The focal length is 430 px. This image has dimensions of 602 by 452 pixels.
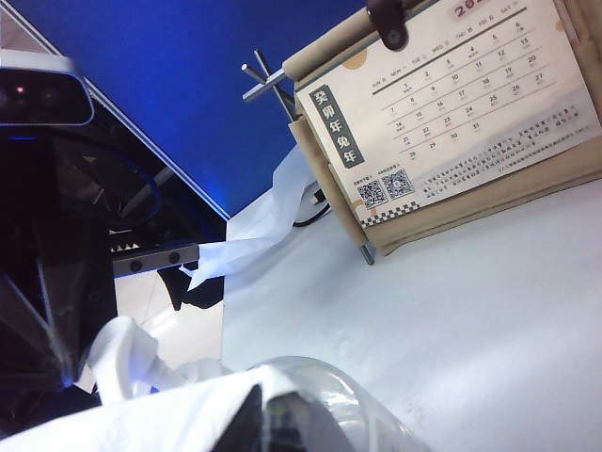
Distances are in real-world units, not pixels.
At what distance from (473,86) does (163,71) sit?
34.2 cm

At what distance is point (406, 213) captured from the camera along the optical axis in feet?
1.019

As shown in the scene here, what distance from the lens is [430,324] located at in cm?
26.6

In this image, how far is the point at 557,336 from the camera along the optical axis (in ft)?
0.702

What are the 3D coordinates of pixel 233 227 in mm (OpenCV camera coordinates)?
(-93, 4, 548)

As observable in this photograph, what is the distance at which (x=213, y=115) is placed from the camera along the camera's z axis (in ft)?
1.632

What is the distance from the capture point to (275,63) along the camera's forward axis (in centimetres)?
46.9

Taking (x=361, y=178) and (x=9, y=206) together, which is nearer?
(x=9, y=206)

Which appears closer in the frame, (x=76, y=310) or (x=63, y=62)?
(x=76, y=310)

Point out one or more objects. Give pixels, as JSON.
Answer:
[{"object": "tissue", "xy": [142, 414]}]

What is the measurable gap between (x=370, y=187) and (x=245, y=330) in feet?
0.573

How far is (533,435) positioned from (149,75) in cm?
46.7

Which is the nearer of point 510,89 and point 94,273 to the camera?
point 94,273

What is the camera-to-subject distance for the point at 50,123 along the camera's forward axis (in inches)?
6.93

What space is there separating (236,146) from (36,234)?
14.10 inches

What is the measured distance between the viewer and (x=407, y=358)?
260 millimetres

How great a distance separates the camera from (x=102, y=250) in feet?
0.643

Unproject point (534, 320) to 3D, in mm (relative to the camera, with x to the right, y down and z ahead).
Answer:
(121, 51, 227)
